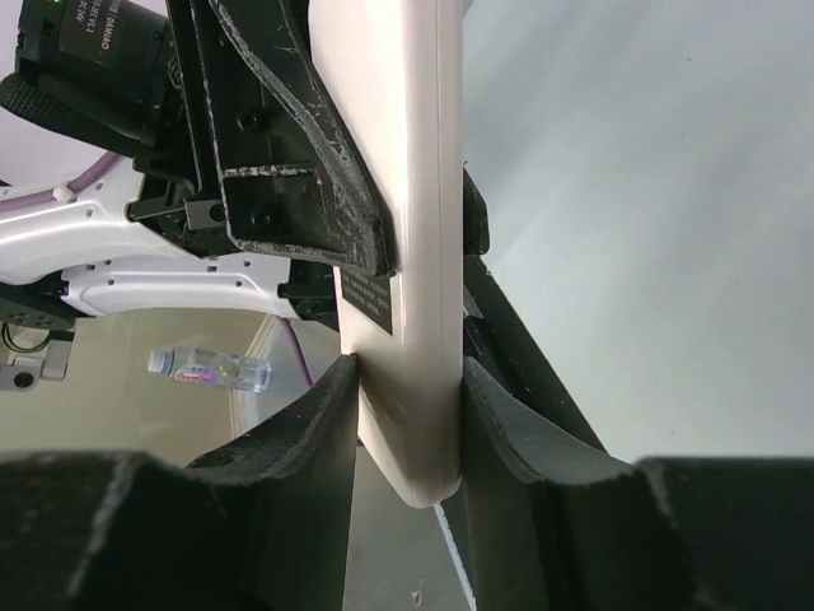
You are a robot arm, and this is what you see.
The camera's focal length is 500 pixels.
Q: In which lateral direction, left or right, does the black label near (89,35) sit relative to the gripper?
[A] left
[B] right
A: A
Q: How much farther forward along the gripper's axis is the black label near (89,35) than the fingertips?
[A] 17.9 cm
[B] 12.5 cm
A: B
